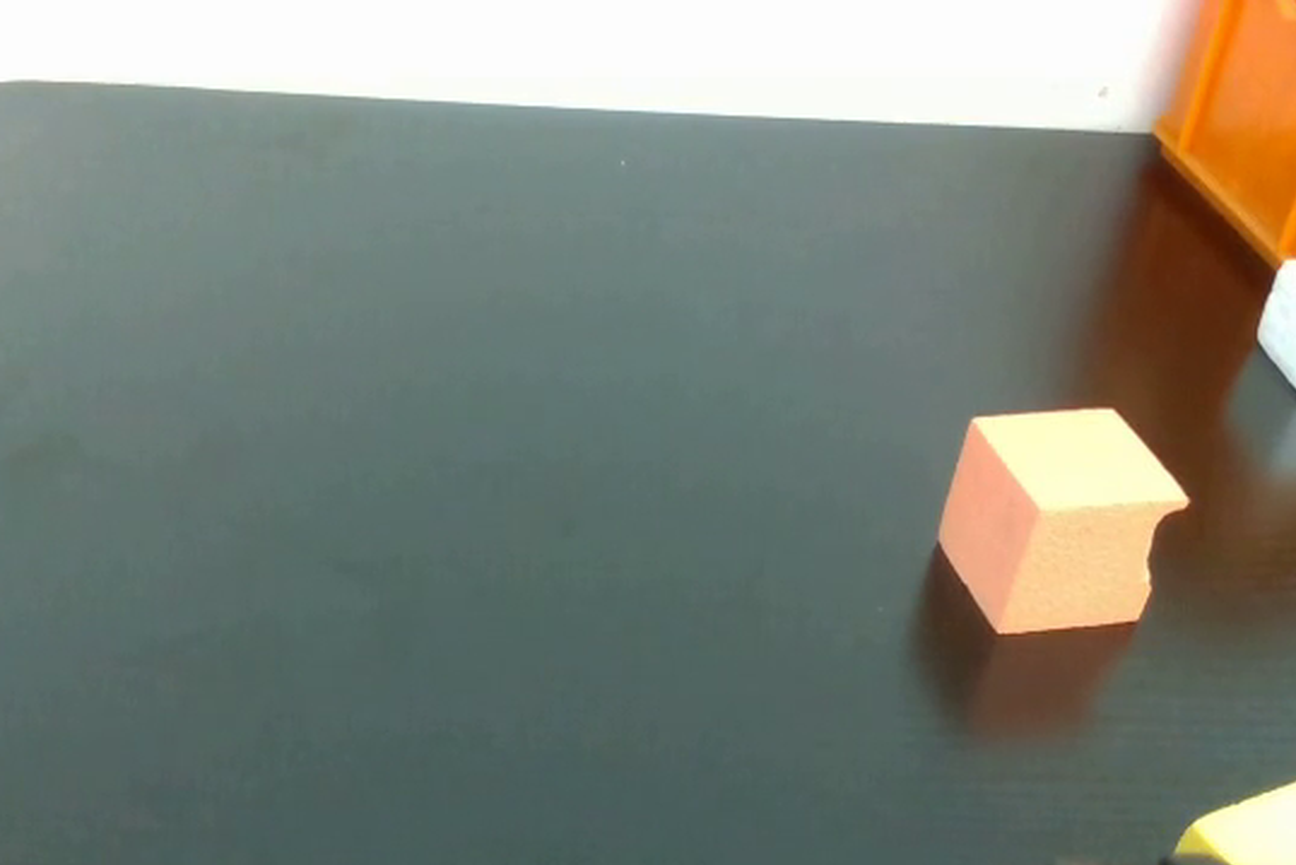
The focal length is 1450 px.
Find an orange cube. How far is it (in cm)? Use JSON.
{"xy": [1061, 495], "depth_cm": 32.4}
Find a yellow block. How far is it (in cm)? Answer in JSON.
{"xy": [1287, 837], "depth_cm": 25.0}
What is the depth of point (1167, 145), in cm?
56.7
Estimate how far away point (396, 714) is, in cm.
31.0
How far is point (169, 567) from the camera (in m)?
0.342
